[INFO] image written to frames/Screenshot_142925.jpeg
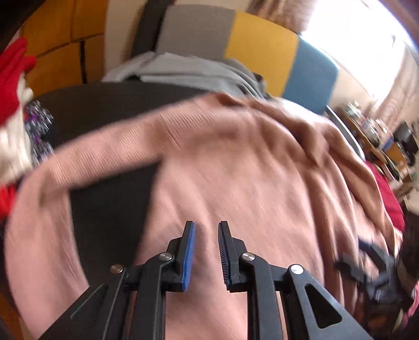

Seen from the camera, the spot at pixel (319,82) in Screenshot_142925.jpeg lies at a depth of 67.1 cm.
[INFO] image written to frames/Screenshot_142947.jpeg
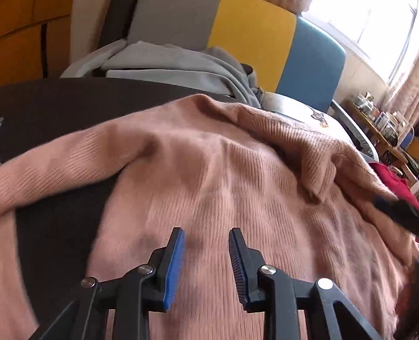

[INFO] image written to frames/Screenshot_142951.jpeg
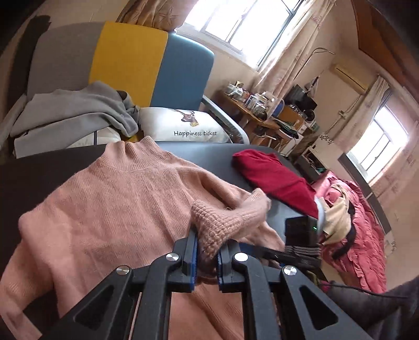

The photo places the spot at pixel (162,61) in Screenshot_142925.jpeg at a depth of 53.7 cm.
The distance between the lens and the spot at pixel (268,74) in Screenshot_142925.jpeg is 68.6 cm.
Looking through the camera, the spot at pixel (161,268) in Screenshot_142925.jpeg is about 6.9 cm away.
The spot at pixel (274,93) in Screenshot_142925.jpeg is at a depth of 75.8 cm.
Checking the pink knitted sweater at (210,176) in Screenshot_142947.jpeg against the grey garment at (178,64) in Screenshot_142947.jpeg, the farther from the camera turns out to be the grey garment.
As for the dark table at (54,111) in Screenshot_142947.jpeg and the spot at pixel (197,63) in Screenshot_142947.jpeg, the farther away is the spot at pixel (197,63) in Screenshot_142947.jpeg.
